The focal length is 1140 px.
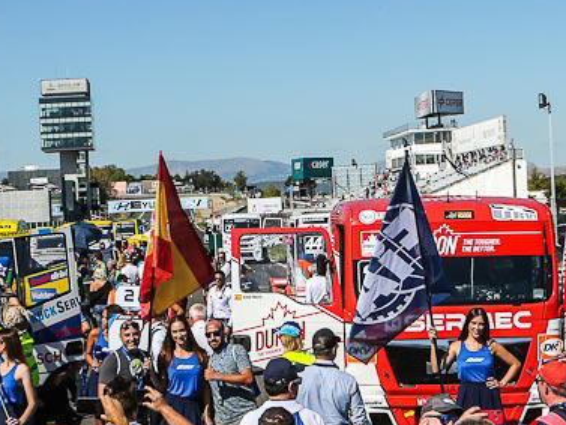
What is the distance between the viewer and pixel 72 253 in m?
20.4

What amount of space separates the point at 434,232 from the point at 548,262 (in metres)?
1.32

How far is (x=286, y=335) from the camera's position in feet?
32.2

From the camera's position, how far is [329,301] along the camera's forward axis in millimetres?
14760

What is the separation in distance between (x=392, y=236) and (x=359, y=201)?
3.69m

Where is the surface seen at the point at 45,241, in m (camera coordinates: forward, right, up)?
(27.13, -5.72, -0.69)

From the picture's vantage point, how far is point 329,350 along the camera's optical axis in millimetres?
8801

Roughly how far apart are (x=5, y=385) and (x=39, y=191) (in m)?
41.9

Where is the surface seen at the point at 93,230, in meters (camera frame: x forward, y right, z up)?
(52.26, -8.76, -0.84)

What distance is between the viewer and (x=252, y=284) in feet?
53.6

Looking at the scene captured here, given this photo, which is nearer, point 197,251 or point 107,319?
point 197,251

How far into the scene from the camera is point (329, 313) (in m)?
13.7

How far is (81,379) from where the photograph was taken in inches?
652

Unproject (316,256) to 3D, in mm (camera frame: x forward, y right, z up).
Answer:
(16206, 455, -619)

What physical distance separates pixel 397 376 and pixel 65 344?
6.12 metres

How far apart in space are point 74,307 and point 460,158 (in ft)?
211

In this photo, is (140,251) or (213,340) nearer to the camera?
(213,340)

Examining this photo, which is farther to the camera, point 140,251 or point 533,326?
point 140,251

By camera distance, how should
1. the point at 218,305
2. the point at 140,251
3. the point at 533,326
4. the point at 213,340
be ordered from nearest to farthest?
the point at 213,340
the point at 533,326
the point at 218,305
the point at 140,251

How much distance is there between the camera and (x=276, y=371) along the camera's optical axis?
744 centimetres

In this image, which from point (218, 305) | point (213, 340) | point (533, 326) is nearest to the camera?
point (213, 340)

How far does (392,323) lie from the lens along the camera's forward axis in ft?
33.5

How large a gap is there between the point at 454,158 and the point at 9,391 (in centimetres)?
6939
